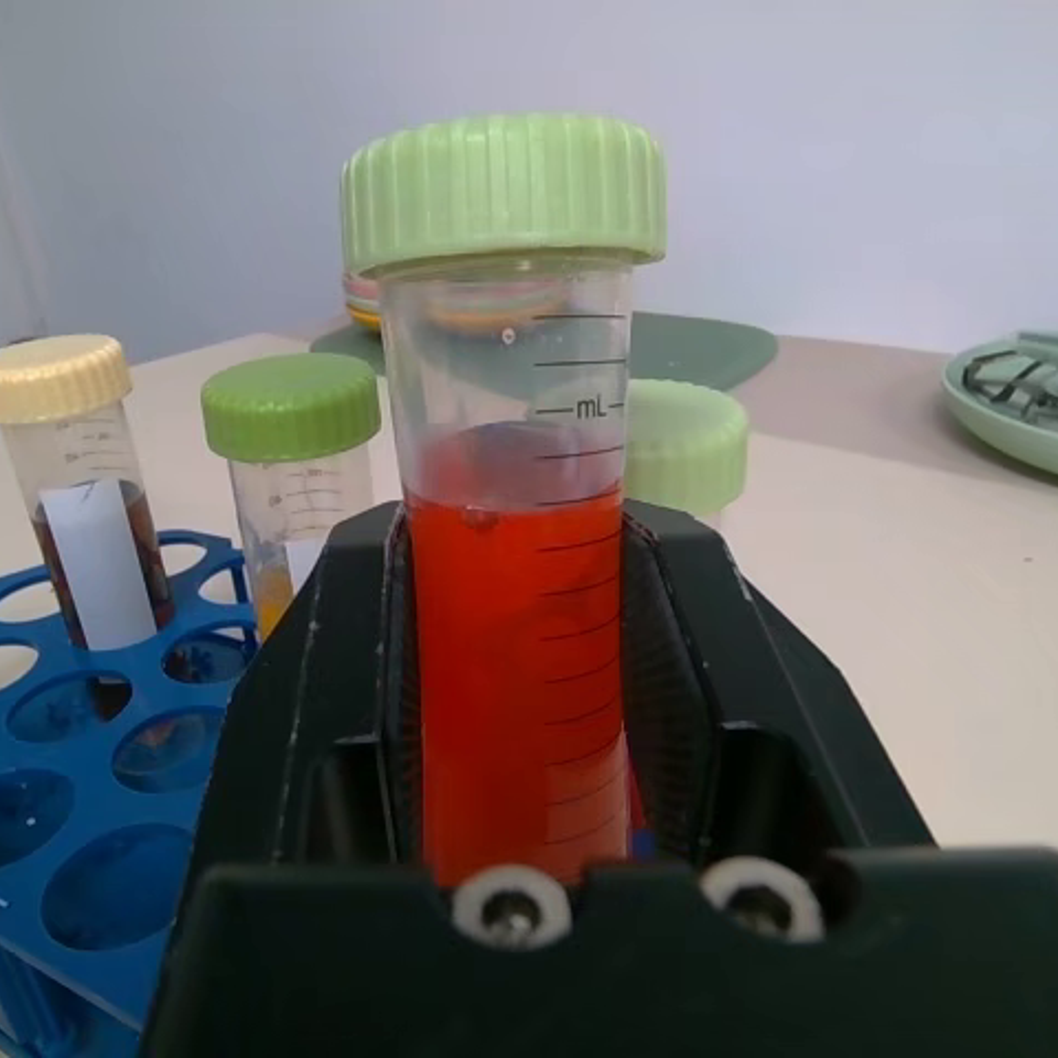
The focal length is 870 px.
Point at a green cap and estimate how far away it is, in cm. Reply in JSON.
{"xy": [514, 181], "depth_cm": 7.3}
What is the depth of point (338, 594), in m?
0.079
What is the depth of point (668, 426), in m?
0.109
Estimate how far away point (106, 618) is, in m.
0.213
